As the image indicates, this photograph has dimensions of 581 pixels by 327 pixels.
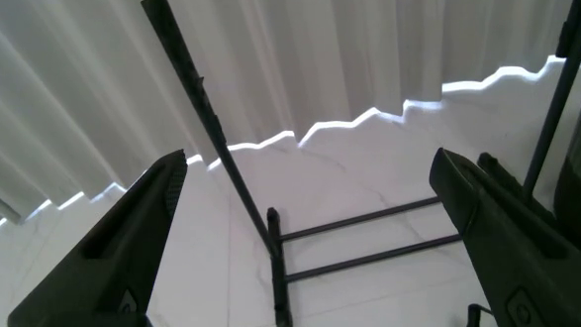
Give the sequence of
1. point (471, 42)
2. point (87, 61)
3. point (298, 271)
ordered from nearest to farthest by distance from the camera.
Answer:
1. point (298, 271)
2. point (87, 61)
3. point (471, 42)

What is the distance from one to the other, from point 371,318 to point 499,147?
2.495 feet

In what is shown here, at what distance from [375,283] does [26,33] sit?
1.337 m

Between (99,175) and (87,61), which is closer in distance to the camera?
(87,61)

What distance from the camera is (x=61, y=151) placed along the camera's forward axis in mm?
1298

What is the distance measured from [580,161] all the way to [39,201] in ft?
6.442

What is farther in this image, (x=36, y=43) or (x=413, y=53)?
(x=413, y=53)

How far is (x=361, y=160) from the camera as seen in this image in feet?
4.043

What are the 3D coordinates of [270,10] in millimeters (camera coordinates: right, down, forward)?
(-68, -531, 1114)

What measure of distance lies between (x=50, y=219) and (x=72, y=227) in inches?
6.82

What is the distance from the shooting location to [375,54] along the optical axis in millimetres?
1254

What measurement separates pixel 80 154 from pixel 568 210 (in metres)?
1.676

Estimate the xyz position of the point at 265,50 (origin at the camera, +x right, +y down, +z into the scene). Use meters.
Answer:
(-0.091, -0.420, 1.192)

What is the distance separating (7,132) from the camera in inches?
47.62

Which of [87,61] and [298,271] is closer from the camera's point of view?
[298,271]

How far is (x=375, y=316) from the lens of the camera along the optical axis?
0.784 meters

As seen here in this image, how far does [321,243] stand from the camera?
98.4 cm

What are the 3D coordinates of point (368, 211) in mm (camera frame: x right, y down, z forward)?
(253, 156, 1040)

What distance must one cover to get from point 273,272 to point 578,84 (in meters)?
1.364

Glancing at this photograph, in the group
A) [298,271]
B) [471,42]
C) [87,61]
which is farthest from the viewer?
[471,42]

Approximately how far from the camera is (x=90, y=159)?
1355 millimetres

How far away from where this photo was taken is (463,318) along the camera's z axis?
0.736 meters

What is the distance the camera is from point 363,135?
134.6 cm
